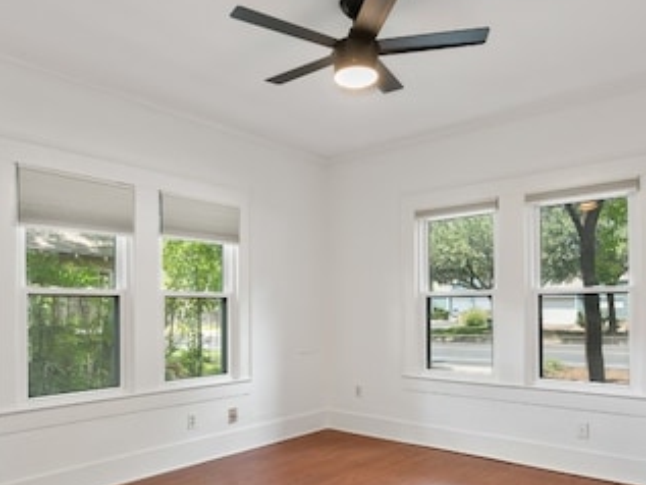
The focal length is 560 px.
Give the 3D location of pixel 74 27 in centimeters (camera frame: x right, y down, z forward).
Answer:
(-134, -113, 317)

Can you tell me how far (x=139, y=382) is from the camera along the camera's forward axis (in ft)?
12.8

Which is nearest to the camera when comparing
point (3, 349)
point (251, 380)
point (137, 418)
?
point (3, 349)

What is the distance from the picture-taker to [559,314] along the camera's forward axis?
4219 millimetres

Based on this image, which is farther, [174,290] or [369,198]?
[369,198]

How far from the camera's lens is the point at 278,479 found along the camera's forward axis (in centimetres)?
376

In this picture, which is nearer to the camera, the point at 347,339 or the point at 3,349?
the point at 3,349

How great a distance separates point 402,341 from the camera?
4.99m

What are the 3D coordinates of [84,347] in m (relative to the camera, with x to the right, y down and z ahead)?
(-1.62, 0.72, 3.73)

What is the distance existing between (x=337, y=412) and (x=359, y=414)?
266mm

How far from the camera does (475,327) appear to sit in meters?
4.66

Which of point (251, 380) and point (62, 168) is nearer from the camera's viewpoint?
point (62, 168)

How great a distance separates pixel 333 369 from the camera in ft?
18.0

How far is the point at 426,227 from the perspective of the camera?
5.09m

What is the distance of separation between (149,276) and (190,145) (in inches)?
43.3

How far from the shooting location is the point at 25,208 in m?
3.47

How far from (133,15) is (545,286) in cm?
331

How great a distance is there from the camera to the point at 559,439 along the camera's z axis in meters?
3.99

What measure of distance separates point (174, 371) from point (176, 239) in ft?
3.36

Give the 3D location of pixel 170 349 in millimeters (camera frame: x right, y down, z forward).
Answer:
(-1177, 837, 4239)

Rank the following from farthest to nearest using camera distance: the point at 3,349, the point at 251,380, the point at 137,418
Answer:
the point at 251,380, the point at 137,418, the point at 3,349

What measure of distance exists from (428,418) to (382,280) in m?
1.33

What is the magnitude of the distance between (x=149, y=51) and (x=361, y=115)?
1705mm
